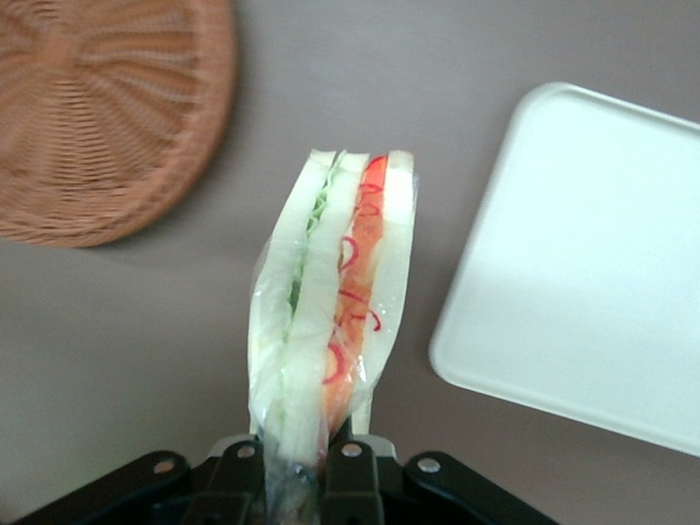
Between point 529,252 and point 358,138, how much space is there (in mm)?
172

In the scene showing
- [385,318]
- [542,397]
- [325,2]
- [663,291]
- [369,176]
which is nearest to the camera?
[385,318]

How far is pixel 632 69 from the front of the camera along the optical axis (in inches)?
13.97

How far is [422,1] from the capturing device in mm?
351

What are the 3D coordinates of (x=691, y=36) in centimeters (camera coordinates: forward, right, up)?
(34.8, 25.5, 16.9)

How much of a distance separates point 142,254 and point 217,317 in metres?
0.087

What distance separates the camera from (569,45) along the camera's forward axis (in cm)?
35.3

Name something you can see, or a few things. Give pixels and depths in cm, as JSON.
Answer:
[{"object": "cream tray", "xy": [607, 260], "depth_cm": 38.9}, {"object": "sandwich", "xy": [336, 302], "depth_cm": 13.9}, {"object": "reddish-brown wicker basket", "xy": [76, 99], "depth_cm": 36.8}]

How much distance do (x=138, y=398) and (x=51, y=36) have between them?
0.325m

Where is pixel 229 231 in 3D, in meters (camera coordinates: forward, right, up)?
(0.403, -0.106, 0.027)

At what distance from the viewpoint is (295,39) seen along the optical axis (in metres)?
0.362

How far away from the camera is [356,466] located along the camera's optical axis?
4.32 inches

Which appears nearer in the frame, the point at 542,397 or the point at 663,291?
the point at 663,291

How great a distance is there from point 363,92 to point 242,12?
0.112 metres

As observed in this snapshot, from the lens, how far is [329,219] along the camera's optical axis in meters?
0.160

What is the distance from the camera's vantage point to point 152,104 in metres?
0.365

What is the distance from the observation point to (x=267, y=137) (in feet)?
1.250

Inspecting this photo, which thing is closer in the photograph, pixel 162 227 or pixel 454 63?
pixel 454 63
